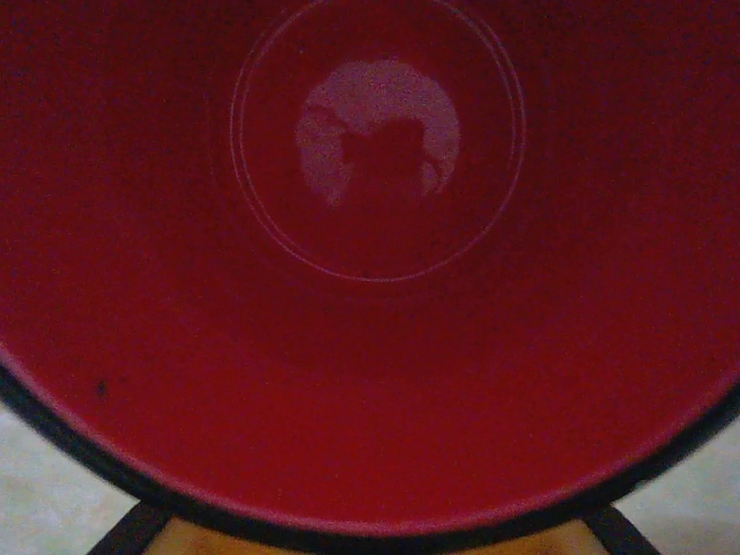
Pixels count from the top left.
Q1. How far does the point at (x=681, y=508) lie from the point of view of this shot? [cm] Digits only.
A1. 14.9

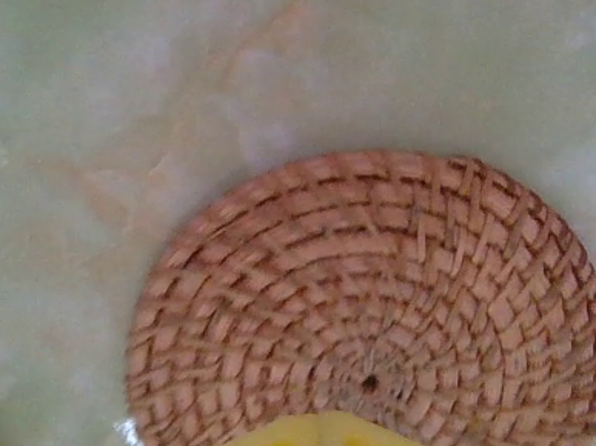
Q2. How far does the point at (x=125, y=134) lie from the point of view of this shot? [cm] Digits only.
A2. 12.0

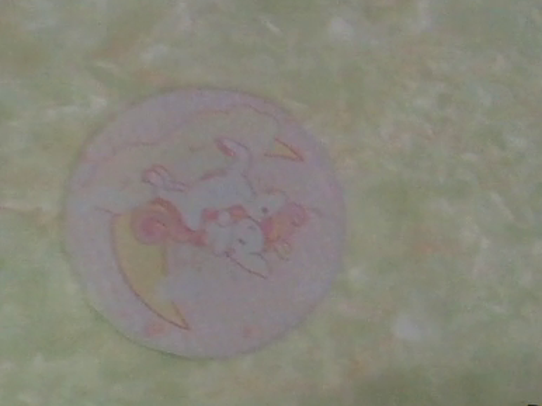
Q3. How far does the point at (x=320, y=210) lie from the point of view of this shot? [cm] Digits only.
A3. 37.0

